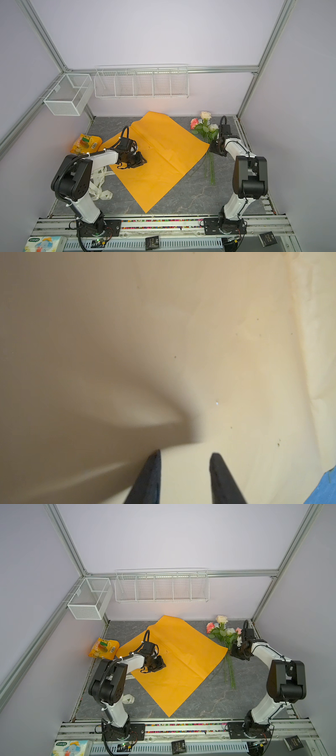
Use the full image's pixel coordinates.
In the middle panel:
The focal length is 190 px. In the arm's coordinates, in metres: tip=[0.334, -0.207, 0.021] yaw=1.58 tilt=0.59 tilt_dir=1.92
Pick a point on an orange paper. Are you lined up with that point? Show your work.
Orange paper: pixel (81, 306)
Spot straight below the gripper: (167, 453)
Offset right in the picture ≈ -0.033 m
Offset up in the picture ≈ 0.072 m
Picture right, in the arm's axes = (cos(yaw), sin(yaw)) = (cos(1.58), sin(1.58)) = (-0.009, 1.000)
Picture up, in the arm's axes = (-sin(yaw), cos(yaw)) = (-1.000, -0.009)
Move = offset right * picture right + offset up * picture up = -0.033 * (-0.009, 1.000) + 0.072 * (-1.000, -0.009) = (-0.072, -0.034) m
Goal = tip + move = (0.334, -0.207) + (-0.072, -0.034) = (0.262, -0.241) m
Length of the move = sqrt((-0.072)^2 + (-0.034)^2) = 0.080 m
Lined up (within 0.02 m)? 0.080 >= 0.02, so no
